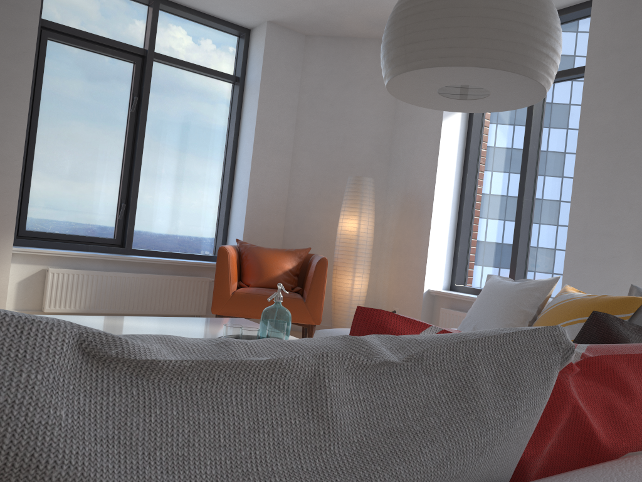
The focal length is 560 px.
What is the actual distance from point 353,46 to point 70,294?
139 inches

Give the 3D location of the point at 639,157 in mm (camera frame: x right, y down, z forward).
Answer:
(2041, -536, 3559)

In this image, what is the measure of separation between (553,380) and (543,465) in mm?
170

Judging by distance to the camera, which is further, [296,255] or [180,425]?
[296,255]

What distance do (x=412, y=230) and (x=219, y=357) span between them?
4.88m

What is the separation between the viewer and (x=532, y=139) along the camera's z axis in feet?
15.2

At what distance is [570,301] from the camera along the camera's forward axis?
8.73 feet

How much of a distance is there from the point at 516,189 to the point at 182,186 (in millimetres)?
3145

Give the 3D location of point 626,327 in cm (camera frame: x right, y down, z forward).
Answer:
(42, 12, 76)

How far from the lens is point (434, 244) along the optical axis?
501 centimetres

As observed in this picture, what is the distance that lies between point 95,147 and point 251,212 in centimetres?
152

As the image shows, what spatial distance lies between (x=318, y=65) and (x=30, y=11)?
2606mm

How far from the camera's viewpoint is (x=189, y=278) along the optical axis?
5150mm

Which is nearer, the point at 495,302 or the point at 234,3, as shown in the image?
the point at 495,302

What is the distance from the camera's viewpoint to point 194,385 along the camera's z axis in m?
0.32

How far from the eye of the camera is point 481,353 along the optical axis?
17.1 inches

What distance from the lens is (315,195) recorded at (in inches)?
221

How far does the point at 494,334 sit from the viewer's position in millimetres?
461

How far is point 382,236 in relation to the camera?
5.49 m

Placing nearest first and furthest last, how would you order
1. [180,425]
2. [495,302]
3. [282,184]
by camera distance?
[180,425], [495,302], [282,184]

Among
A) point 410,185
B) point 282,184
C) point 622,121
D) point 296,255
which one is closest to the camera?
point 622,121

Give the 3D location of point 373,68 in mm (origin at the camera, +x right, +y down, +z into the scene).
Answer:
(529, -1725, 5554)

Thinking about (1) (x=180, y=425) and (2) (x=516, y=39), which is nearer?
(1) (x=180, y=425)
